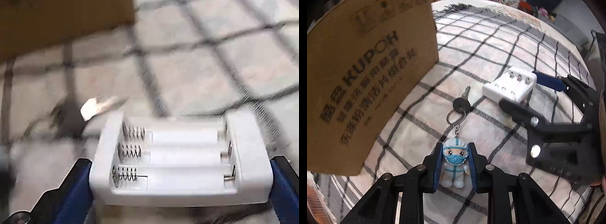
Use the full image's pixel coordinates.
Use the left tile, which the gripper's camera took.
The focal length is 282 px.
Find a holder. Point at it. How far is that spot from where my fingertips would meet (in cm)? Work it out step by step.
Where the fingertips would meet: pixel (182, 165), depth ≈ 12.9 cm
Holder: pixel (180, 162), depth ≈ 12.2 cm
Ahead = object depth - fingertip depth = 12.2 - 12.9 = -0.7 cm
Right of the fingertips ≈ -0.1 cm
Down from the fingertips ≈ -0.4 cm
Total distance = √(ahead² + right² + down²) = √((-0.7)² + (-0.1)² + (-0.4)²) = 0.8 cm
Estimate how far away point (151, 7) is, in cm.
23.3
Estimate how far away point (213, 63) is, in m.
0.184
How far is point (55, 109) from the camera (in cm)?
16.2
